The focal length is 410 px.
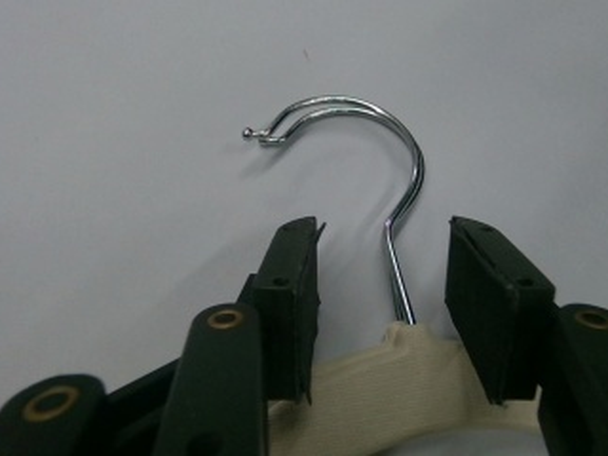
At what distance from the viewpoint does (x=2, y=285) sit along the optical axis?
11.3 cm

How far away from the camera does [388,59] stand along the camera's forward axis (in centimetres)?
15.6

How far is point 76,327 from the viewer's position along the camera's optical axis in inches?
4.25

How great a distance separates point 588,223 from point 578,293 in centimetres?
2.5

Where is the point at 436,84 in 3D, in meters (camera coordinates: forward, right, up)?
(0.150, 0.049, 0.054)

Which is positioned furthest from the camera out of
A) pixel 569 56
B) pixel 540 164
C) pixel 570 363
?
pixel 569 56

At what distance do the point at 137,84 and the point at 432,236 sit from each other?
11.2 cm

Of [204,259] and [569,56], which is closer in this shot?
[204,259]

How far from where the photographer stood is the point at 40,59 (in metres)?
0.152

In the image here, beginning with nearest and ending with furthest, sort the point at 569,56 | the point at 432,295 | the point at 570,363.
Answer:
the point at 570,363, the point at 432,295, the point at 569,56

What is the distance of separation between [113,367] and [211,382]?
0.060m

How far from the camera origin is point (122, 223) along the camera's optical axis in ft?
0.400

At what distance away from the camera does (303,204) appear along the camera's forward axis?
12.5 cm

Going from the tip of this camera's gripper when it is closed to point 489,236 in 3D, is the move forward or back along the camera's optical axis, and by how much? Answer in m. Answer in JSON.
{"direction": "back", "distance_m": 0.030}

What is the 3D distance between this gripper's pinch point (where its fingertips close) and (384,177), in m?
0.030

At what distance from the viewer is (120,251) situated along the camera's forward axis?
0.118 metres

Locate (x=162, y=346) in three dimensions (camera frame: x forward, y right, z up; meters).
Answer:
(0.106, -0.035, -0.030)

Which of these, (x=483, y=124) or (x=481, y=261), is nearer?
(x=481, y=261)

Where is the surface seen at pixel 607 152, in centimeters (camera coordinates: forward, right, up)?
(13.5, 10.6, 2.6)

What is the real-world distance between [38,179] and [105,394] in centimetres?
9.3

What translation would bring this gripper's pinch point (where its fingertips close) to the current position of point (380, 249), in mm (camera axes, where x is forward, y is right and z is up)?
(6, 3, 1)

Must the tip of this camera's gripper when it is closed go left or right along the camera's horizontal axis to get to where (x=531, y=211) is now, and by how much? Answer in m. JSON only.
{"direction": "right", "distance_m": 0.052}

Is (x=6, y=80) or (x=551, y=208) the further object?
(x=6, y=80)

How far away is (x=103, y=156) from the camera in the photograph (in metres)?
0.133

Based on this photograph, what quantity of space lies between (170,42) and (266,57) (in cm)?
3.6

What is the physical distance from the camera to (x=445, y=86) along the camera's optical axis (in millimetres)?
150

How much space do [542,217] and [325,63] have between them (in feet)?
0.308
